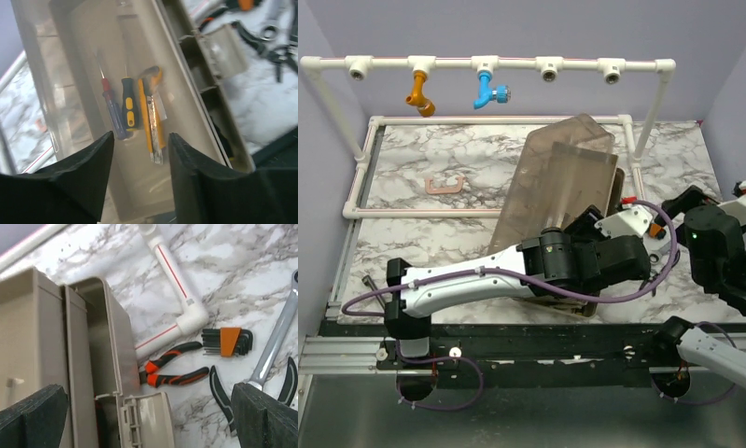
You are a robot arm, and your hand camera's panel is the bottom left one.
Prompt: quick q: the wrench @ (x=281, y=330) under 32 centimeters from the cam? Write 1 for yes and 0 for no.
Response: 0

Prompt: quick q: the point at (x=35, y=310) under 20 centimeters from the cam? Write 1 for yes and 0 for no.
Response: 0

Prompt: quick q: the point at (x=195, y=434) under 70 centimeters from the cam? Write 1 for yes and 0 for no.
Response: 1

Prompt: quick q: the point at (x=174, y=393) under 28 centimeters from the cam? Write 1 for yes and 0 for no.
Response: 0

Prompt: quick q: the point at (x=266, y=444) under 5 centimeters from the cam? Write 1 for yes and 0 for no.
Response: 0

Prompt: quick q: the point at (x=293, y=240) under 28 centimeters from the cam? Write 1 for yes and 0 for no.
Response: 0

